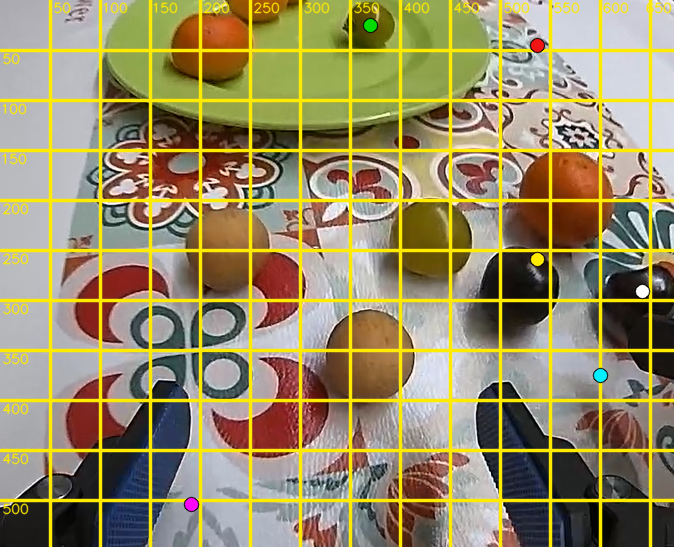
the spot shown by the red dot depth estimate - 30.5 cm
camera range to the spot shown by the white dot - 15.8 cm
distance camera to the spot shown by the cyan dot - 15.9 cm
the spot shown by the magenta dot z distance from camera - 12.8 cm
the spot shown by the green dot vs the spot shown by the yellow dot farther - The spot shown by the green dot
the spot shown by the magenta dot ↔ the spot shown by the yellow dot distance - 13.4 cm
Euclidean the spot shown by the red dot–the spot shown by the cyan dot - 24.8 cm
